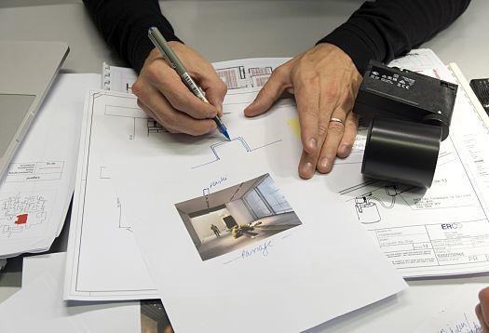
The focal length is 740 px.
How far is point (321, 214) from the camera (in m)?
0.714
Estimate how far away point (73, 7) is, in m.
1.018
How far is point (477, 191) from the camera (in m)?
0.737
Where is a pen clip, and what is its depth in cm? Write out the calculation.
Position in the image: (161, 50)
Edge pixels: (148, 31), (174, 68)
Size in the image = √((174 − 148)² + (68 − 31)²) = 45 px
Actual size ≈ 4.8 cm
Depth = focal length × actual size / size in the image = 740 × 4.8 / 45 = 78.9 cm
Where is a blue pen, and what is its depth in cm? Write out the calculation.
Position in the image: (182, 72)
Edge pixels: (149, 28), (230, 139)
Size in the image = √((230 − 149)² + (139 − 28)²) = 137 px
Actual size ≈ 14.5 cm
Depth = focal length × actual size / size in the image = 740 × 14.5 / 137 = 78.3 cm
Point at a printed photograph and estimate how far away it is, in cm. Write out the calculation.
Position in the image: (237, 216)
Edge pixels: (186, 228), (289, 204)
Size in the image = √((289 − 186)² + (228 − 204)²) = 106 px
Actual size ≈ 10.2 cm
Depth = focal length × actual size / size in the image = 740 × 10.2 / 106 = 71.2 cm
